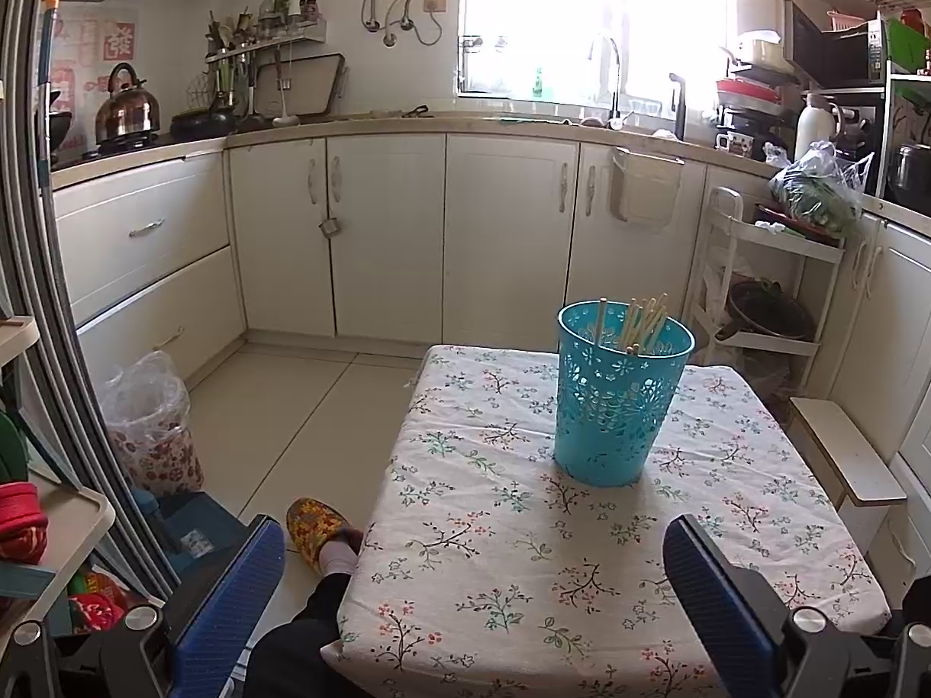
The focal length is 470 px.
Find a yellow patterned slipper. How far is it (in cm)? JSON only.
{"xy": [315, 523], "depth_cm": 82.1}
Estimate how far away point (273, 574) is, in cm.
10.1
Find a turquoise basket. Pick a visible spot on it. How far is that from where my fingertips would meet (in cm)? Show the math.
Where the fingertips would meet: at (470, 509), depth ~ 13.1 cm
Turquoise basket: at (612, 399), depth ~ 40.3 cm
Forward = object depth - fingertip depth = 40.3 - 13.1 = 27.2 cm
Right of the fingertips ~ 12.5 cm
Down from the fingertips ~ -2.4 cm
Total distance = sqrt(forward**2 + right**2 + down**2) = sqrt(27.2**2 + 12.5**2 + (-2.4)**2) = 30.0 cm
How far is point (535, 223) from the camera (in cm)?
126.3
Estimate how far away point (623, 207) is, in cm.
110.3
